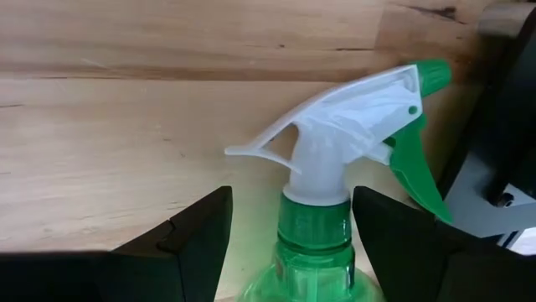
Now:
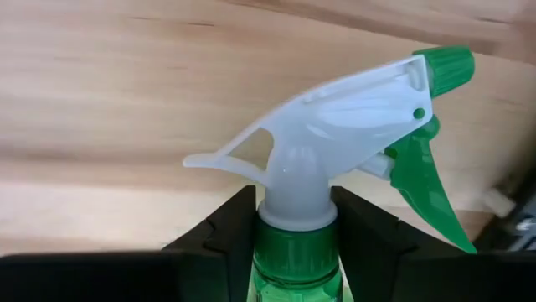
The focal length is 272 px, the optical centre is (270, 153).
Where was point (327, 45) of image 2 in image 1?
[170, 105]
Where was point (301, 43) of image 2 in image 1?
[138, 108]
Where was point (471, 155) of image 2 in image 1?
[376, 178]
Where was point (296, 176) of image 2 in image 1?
moved
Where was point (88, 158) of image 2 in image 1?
out of view
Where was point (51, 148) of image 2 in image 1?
out of view
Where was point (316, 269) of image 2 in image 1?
moved
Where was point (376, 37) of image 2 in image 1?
[226, 87]
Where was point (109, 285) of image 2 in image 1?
on the gripper
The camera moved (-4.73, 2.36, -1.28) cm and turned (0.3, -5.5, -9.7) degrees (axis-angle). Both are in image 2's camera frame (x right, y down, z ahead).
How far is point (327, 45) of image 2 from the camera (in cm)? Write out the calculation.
Match in image 1: (170, 105)
Lens distortion: small
With the camera's turn undone = (170, 105) rotated by (-0.3, 5.5, 9.7) degrees = (208, 94)
Parallax in x = 208 - 327 = -119 px
Pixels from centre = 208 - 270 = -62 px
Depth = (focal length * move right - pixels from centre * move ahead) / parallax = (272 * (-4.73) - (-62) * (-1.28)) / (-119) = (-1286.56 - 79.36) / (-119) = -1365.92 / (-119) = 11.5 cm
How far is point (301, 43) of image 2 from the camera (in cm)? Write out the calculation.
Match in image 1: (138, 108)
Lens distortion: small
With the camera's turn undone = (138, 108) rotated by (-0.3, 5.5, 9.7) degrees = (178, 93)
Parallax in x = 178 - 301 = -123 px
Pixels from centre = 178 - 270 = -92 px
Depth = (focal length * move right - pixels from centre * move ahead) / parallax = (272 * (-4.73) - (-92) * (-1.28)) / (-123) = (-1286.56 - 117.76) / (-123) = -1404.32 / (-123) = 11.4 cm
